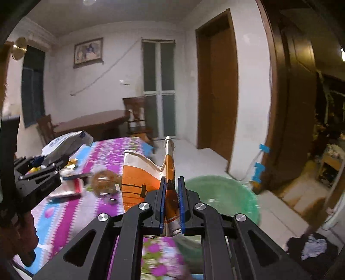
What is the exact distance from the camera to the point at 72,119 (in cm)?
196.1

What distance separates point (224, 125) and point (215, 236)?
2004 millimetres

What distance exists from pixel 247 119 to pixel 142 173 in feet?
4.446

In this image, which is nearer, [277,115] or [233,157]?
[277,115]

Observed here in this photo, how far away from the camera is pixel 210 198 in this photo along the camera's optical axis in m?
0.420

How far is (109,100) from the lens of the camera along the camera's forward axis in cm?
211.8

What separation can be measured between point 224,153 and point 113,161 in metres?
1.804

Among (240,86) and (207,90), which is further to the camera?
(207,90)

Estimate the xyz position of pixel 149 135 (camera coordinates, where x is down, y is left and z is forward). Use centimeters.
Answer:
(-19.4, 37.6, 217.5)

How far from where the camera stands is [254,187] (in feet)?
3.828

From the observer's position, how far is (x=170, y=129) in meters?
2.801

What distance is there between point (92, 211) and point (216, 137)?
82.95 inches

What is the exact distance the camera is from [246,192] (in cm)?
33.1

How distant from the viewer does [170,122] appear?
107.94 inches

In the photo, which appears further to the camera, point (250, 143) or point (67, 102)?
point (67, 102)

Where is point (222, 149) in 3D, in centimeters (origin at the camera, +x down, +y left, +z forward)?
(4.3, -79.5, 200.3)

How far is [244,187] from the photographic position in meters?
0.344
